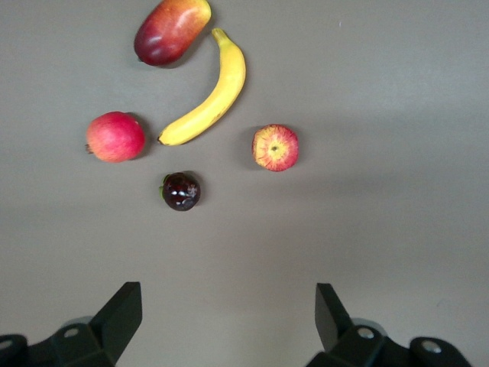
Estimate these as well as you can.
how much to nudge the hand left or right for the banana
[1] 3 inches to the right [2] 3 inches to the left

2

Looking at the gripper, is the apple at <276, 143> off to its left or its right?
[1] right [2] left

1

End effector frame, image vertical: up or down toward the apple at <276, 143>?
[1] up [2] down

1

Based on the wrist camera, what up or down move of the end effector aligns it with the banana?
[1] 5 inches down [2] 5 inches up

2

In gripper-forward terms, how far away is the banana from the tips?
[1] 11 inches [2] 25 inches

1

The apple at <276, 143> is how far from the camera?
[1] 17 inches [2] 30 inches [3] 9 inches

1

